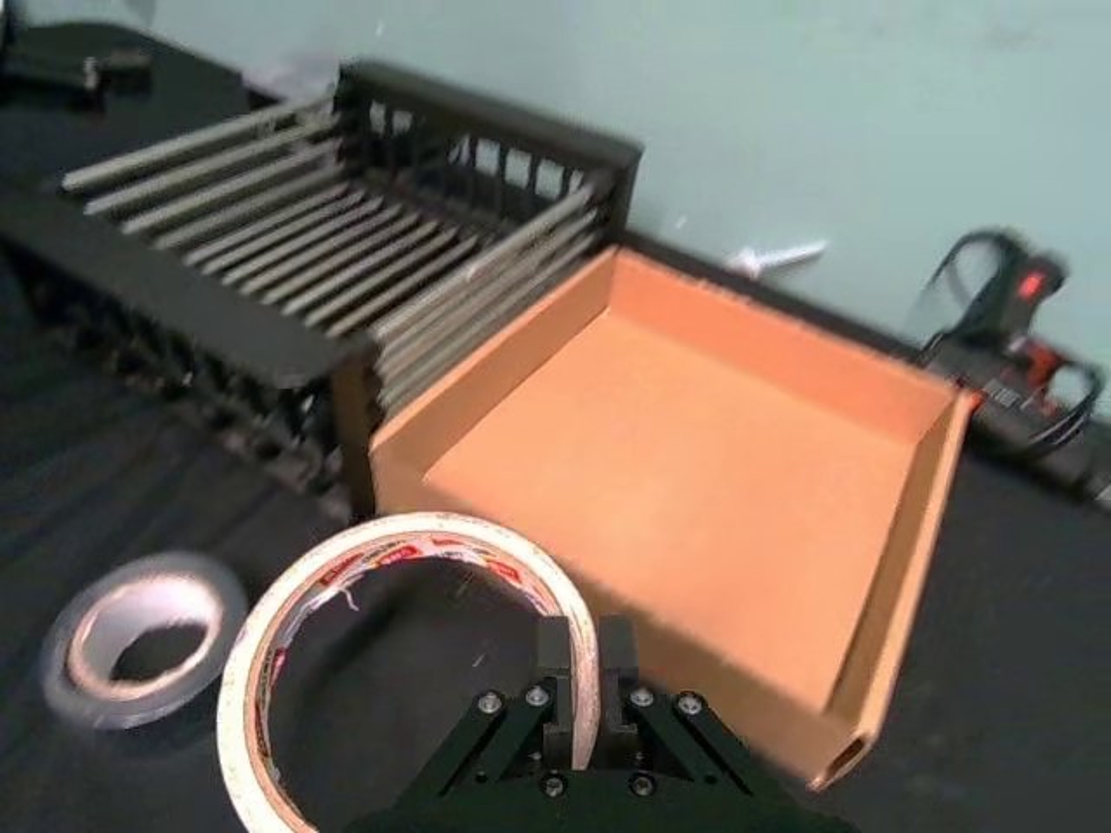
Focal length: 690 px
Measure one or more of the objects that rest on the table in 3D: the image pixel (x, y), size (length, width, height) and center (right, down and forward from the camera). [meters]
- gray tape roll: [84, 642]; [0.059, 0.053, 0.027]; [-0.131, 0.077, 0.224] m

